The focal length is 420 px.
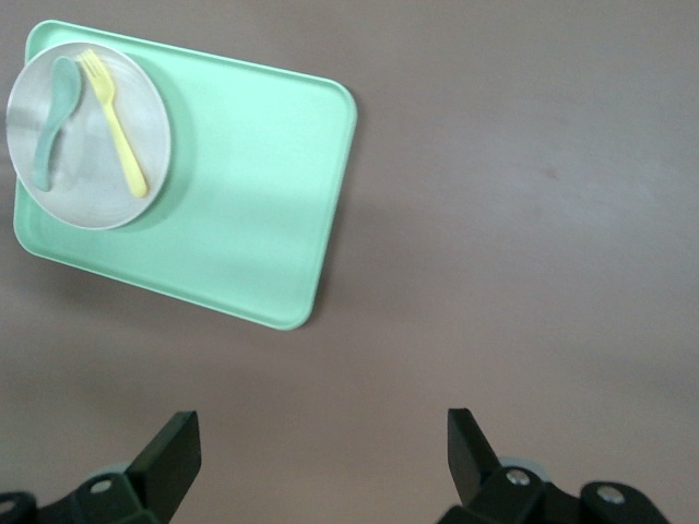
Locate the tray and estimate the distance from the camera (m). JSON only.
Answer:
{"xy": [251, 185], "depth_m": 0.452}

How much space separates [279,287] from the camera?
46.6 centimetres

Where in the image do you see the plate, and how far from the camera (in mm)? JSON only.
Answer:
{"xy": [93, 197], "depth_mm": 481}

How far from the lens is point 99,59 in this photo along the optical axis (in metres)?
0.445

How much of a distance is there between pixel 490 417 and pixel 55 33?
634 millimetres

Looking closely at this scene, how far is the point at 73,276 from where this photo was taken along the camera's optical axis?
518 mm

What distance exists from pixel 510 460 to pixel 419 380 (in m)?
0.129

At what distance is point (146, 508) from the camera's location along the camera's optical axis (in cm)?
11.2

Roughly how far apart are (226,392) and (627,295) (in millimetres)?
447

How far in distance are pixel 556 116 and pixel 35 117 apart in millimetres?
551

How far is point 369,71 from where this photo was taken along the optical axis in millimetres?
415

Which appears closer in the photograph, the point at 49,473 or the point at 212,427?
the point at 212,427

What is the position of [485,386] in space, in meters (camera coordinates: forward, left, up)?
(0.447, -0.141, -0.131)

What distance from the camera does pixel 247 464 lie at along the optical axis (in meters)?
0.517

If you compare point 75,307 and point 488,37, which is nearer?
point 488,37

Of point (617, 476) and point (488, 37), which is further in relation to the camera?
point (617, 476)

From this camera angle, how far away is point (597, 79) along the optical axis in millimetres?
380

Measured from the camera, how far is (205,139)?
0.452 m

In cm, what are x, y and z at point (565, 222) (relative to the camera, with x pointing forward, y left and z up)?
(40.6, -20.6, 4.0)
